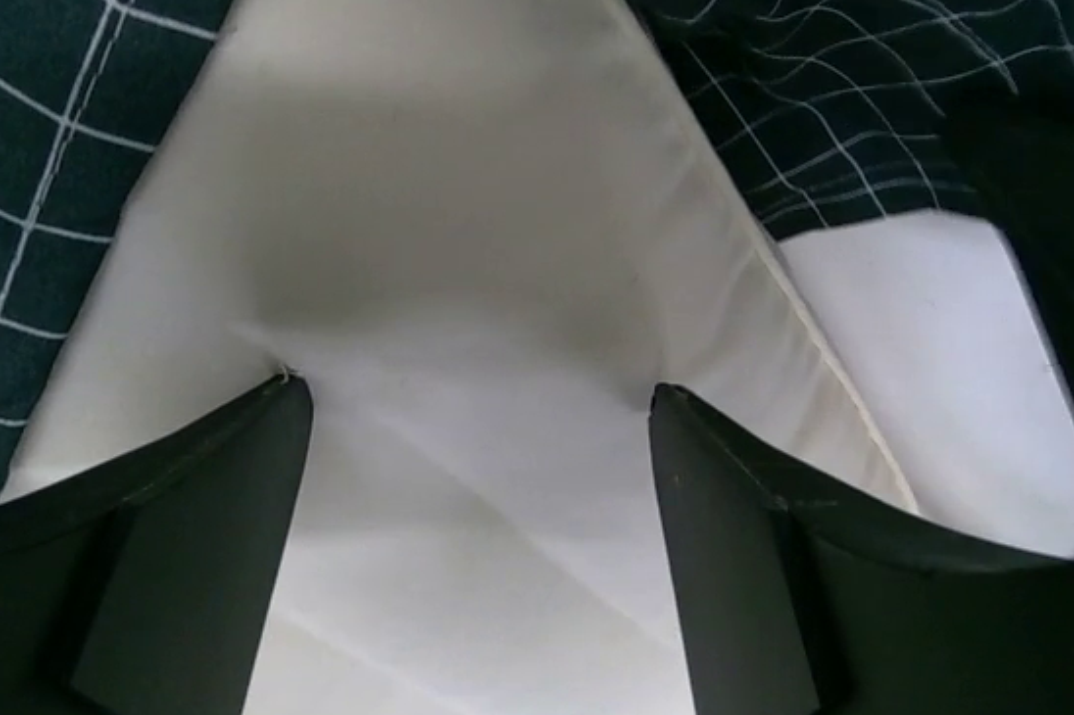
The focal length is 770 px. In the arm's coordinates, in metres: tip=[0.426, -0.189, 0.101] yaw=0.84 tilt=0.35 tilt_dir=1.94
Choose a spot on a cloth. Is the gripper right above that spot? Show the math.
Cloth: pixel (49, 32)
Where the gripper would land: (472, 371)
Error right in the image ≈ -0.061 m
Error up in the image ≈ 0.069 m
Image right, in the arm's axes = (cos(yaw), sin(yaw)) = (cos(0.84), sin(0.84)) = (0.667, 0.745)
Image up, in the arm's axes = (-sin(yaw), cos(yaw)) = (-0.745, 0.667)
Move = error right * image right + error up * image up = -0.061 * (0.667, 0.745) + 0.069 * (-0.745, 0.667) = (-0.092, 0.001) m
New position = tip + move = (0.426, -0.189) + (-0.092, 0.001) = (0.334, -0.188) m
Length of the move = sqrt((-0.092)^2 + 0.001^2) = 0.092 m
Lined up (within 0.02 m)? 0.092 >= 0.02, so no
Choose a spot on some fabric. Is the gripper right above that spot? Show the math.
Fabric: pixel (481, 243)
Where the gripper would land: (472, 371)
Error right in the image ≈ 0.002 m
Error up in the image ≈ 0.027 m
Image right, in the arm's axes = (cos(yaw), sin(yaw)) = (cos(0.84), sin(0.84)) = (0.667, 0.745)
Image up, in the arm's axes = (-sin(yaw), cos(yaw)) = (-0.745, 0.667)
Move = error right * image right + error up * image up = 0.002 * (0.667, 0.745) + 0.027 * (-0.745, 0.667) = (-0.019, 0.019) m
New position = tip + move = (0.426, -0.189) + (-0.019, 0.019) = (0.407, -0.170) m
Length of the move = sqrt((-0.019)^2 + 0.019^2) = 0.027 m
Lined up (within 0.02 m)? 0.027 >= 0.02, so no
